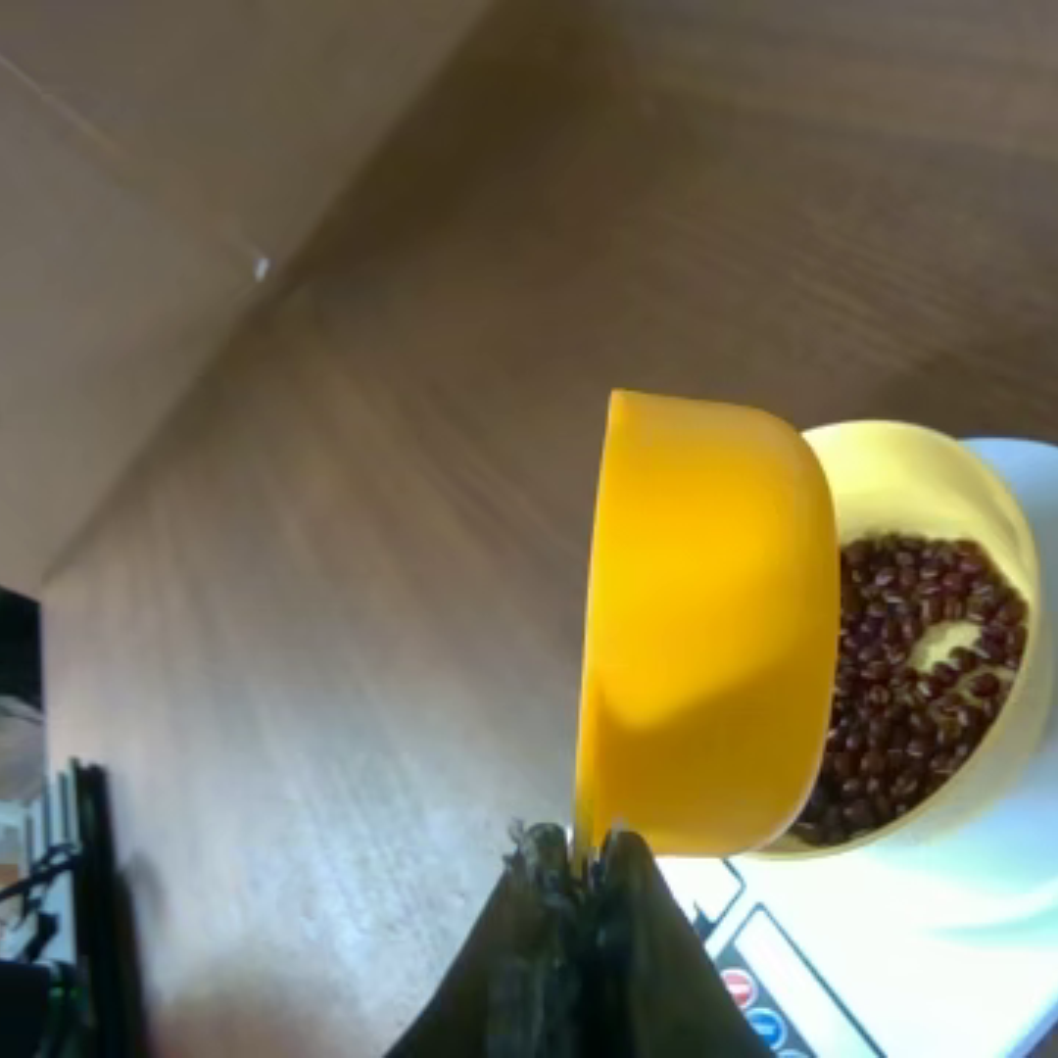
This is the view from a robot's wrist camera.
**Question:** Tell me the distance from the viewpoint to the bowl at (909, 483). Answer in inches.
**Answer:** 10.5 inches

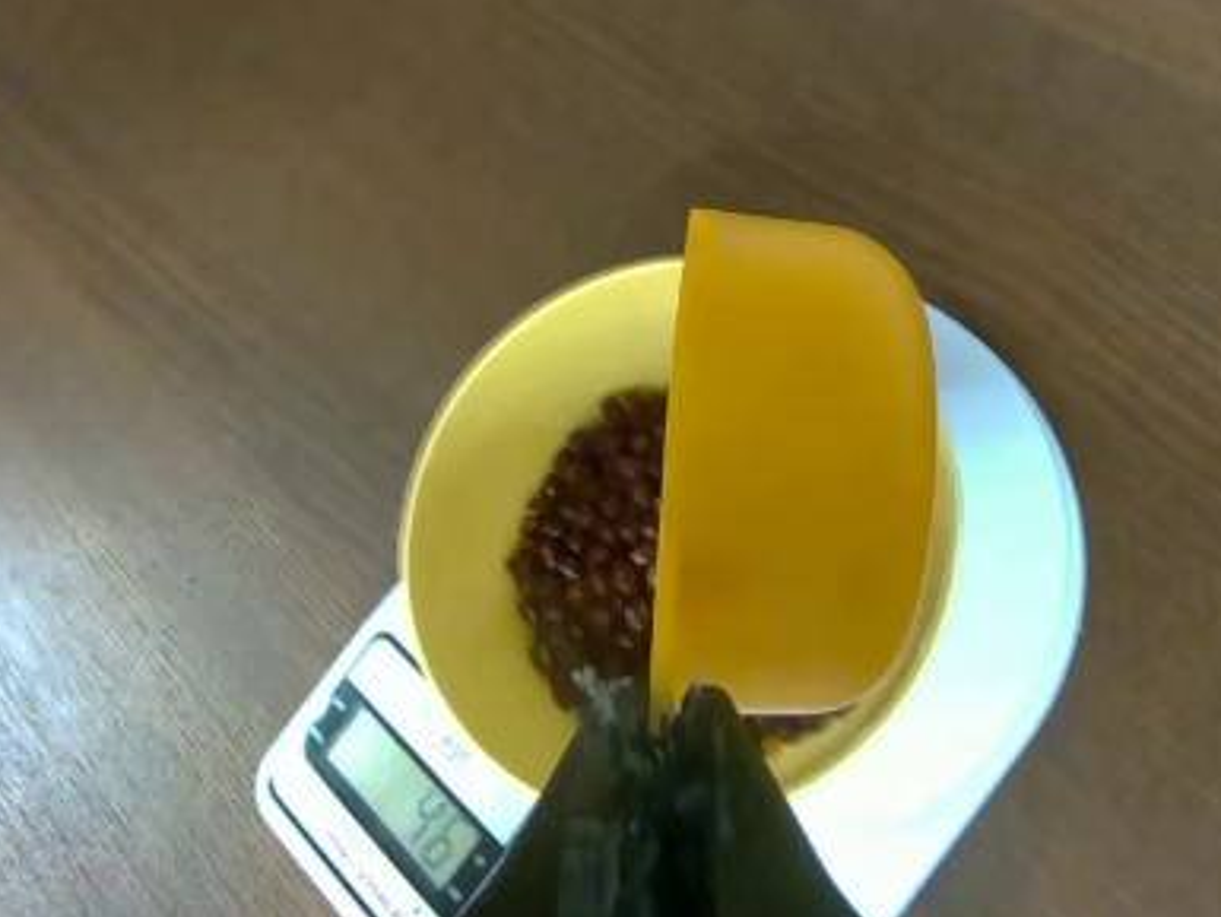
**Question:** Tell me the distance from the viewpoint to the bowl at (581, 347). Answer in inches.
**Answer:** 9.9 inches

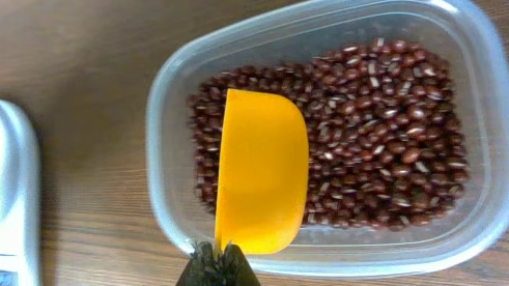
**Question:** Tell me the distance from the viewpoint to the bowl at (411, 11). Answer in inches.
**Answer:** 5.4 inches

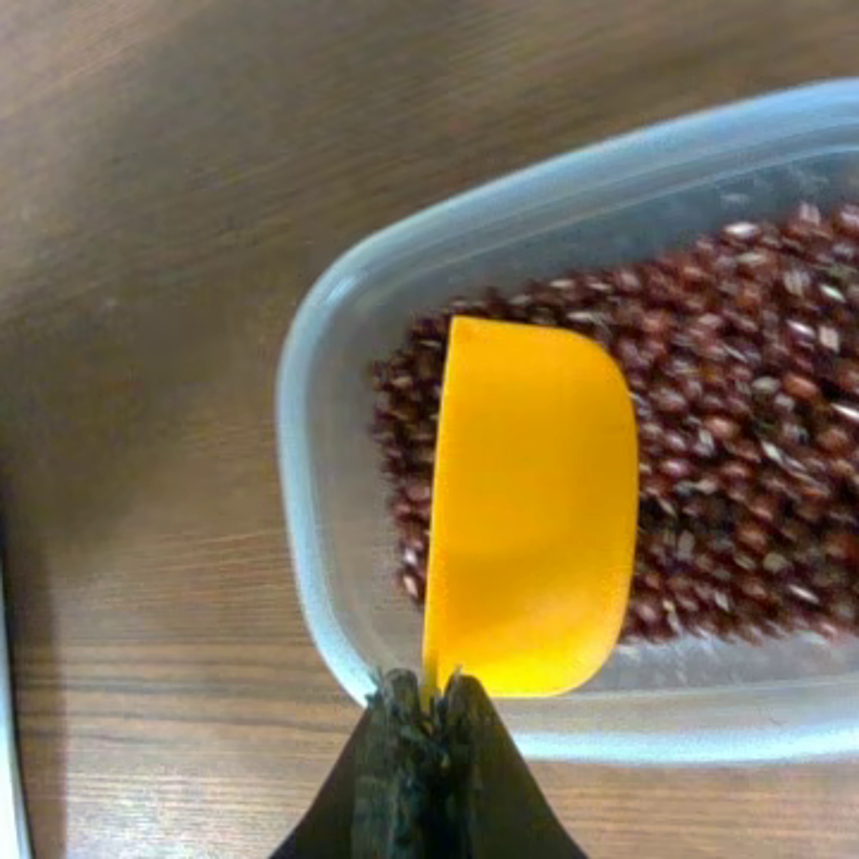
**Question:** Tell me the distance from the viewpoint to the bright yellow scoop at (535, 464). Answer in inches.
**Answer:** 4.4 inches

